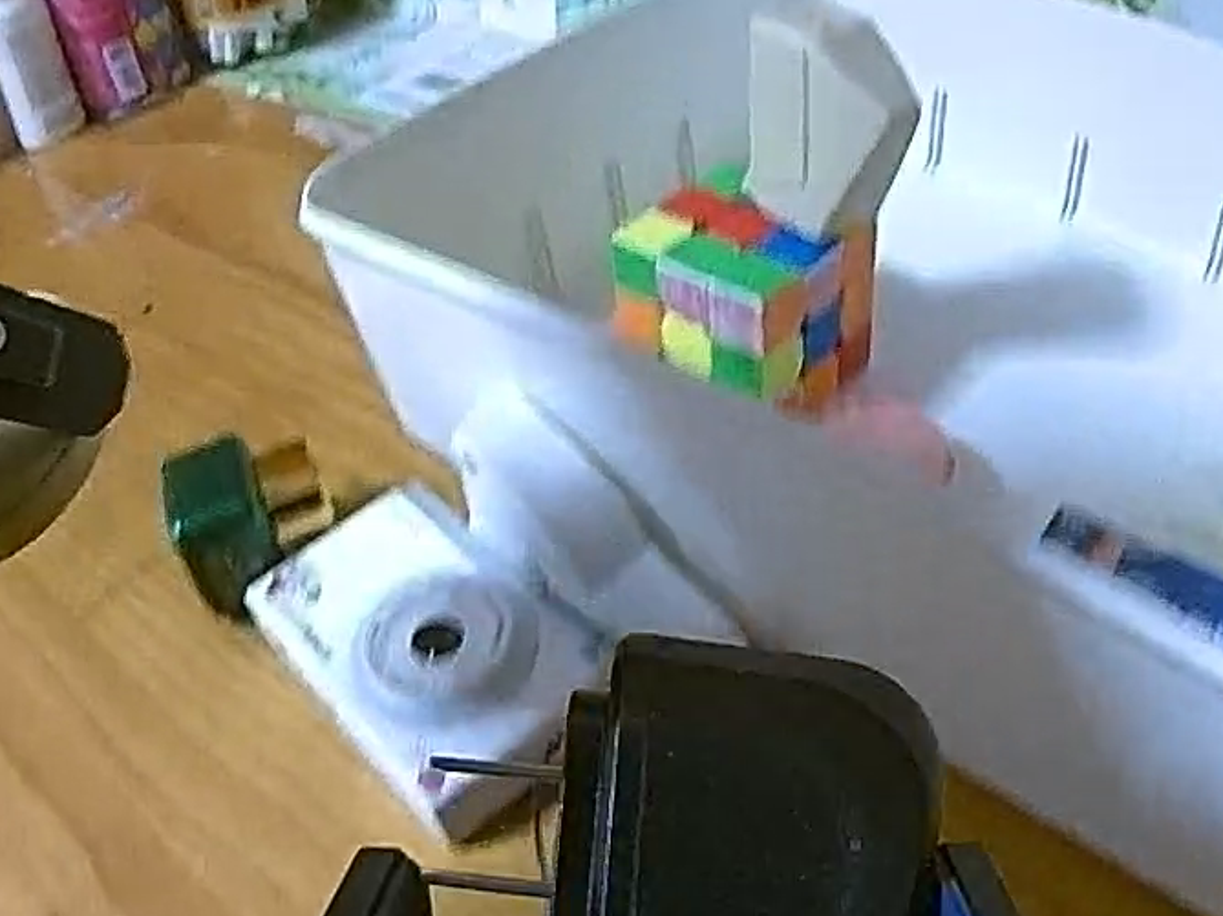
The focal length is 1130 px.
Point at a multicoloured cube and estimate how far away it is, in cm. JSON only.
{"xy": [754, 306], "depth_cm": 28.1}
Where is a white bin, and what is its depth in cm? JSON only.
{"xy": [1150, 247], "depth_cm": 36.9}
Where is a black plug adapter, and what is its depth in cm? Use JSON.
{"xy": [754, 809], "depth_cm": 10.5}
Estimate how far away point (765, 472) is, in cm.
21.5
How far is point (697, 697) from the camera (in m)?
0.106
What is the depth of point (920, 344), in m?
0.347
